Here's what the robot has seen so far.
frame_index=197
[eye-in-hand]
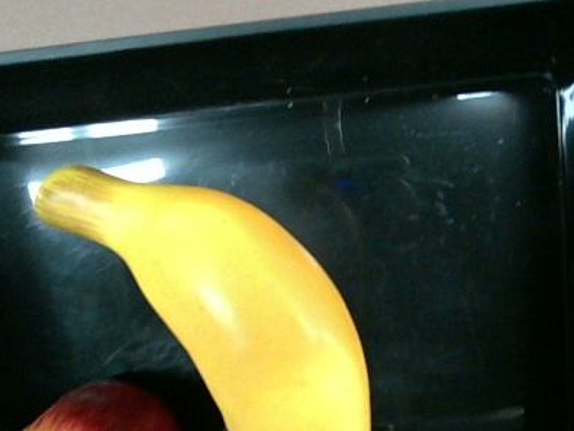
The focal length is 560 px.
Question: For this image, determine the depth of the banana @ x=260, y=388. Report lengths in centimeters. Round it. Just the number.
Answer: 13

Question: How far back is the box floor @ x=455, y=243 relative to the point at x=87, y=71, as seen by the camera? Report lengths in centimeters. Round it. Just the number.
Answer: 7

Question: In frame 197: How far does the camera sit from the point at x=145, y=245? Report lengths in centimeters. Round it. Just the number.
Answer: 14

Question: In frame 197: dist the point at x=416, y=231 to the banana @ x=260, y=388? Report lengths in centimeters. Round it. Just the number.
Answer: 15

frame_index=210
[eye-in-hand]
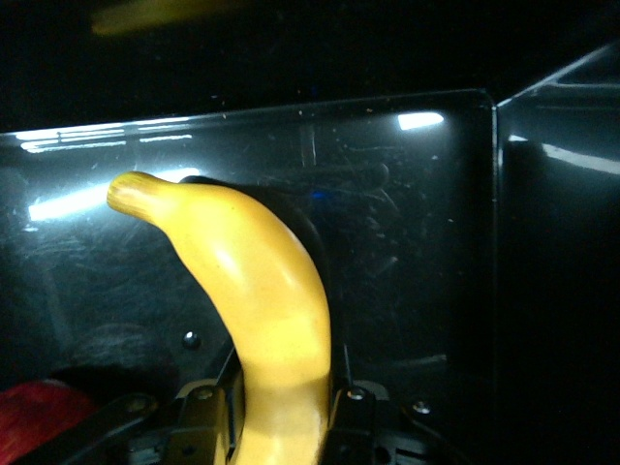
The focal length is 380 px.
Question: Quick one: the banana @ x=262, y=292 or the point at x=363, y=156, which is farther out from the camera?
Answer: point at x=363, y=156

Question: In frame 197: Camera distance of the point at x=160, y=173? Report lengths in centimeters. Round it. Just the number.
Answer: 27

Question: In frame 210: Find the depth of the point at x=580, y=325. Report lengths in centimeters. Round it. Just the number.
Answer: 13

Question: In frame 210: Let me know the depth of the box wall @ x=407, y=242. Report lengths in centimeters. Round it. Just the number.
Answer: 17

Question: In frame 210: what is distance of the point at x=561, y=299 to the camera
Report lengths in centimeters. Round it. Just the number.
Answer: 14

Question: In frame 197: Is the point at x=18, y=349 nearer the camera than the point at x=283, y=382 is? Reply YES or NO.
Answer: NO.

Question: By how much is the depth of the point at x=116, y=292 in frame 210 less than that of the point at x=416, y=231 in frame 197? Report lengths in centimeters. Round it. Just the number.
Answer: 7

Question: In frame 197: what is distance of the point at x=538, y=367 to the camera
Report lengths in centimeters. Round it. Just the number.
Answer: 26

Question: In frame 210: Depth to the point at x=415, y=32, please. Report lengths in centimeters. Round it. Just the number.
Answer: 11

